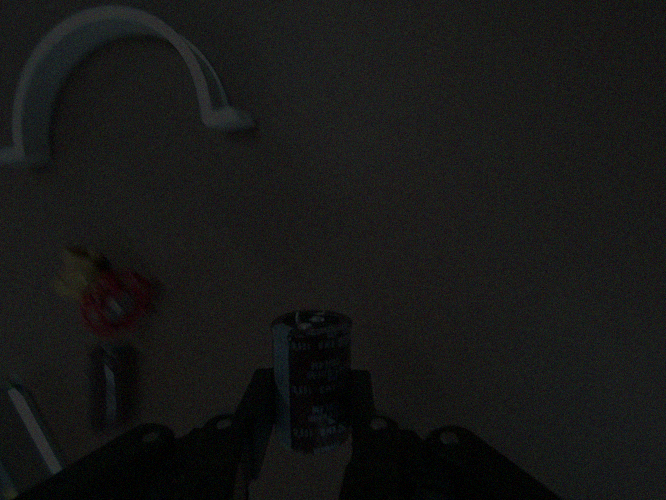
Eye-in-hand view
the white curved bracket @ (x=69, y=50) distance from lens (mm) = 295
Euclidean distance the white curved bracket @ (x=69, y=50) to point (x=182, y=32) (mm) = 87
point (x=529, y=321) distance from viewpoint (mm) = 258
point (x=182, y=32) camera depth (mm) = 288
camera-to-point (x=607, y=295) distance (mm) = 248
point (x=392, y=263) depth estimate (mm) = 272
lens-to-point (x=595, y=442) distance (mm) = 257
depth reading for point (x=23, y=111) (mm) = 293
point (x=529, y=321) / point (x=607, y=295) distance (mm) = 48
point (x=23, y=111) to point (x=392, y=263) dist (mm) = 290
